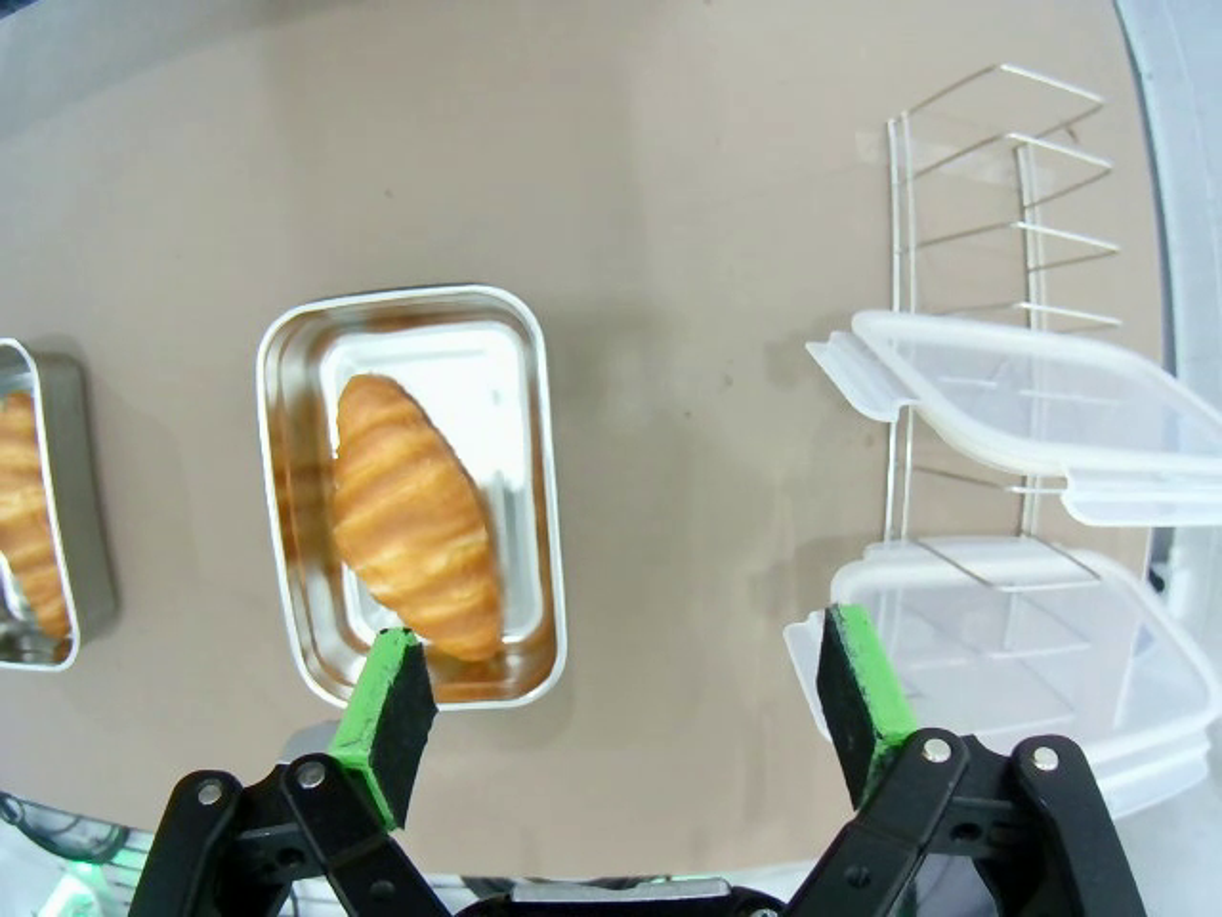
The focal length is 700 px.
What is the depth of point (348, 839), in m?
0.077
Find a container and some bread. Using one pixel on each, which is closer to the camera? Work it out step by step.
Container: pixel (461, 344), depth ≈ 32.7 cm
Bread: pixel (413, 535), depth ≈ 29.6 cm
Compare the depths: 29.6 < 32.7
Closer: bread
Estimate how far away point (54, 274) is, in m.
0.307
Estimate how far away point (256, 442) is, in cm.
33.0
